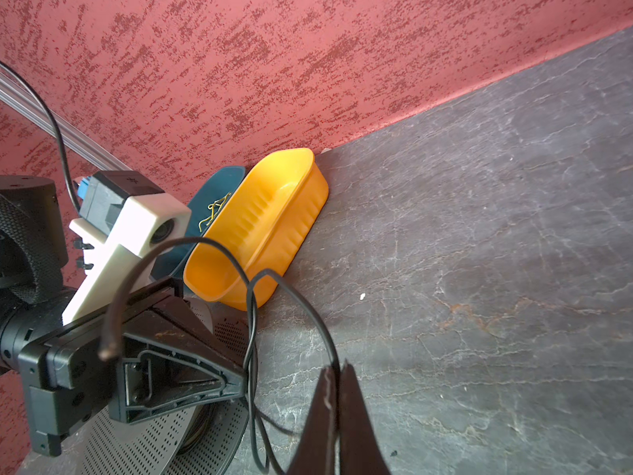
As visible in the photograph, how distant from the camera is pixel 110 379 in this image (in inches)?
6.80

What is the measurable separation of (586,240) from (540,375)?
0.347ft

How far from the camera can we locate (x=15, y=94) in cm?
61.4

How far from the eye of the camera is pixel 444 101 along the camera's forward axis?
15.72 inches

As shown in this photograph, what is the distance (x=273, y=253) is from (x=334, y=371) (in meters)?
0.267

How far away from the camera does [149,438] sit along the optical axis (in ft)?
0.868

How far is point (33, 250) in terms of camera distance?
0.190 metres

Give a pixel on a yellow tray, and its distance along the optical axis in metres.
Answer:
[282,218], 0.348 metres

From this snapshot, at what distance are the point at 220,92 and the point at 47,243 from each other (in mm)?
387

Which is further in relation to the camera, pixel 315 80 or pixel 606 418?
pixel 315 80

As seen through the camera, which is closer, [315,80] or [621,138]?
[621,138]

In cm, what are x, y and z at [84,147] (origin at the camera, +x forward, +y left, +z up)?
(69.8, 57.6, 21.0)

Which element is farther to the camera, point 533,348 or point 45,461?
point 45,461

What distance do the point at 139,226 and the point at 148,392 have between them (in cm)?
10.4

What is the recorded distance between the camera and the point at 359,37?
1.193 ft

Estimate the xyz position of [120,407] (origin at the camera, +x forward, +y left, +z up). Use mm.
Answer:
(176, 120, -98)

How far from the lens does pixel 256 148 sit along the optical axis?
58.3 centimetres

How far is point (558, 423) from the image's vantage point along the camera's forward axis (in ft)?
0.516
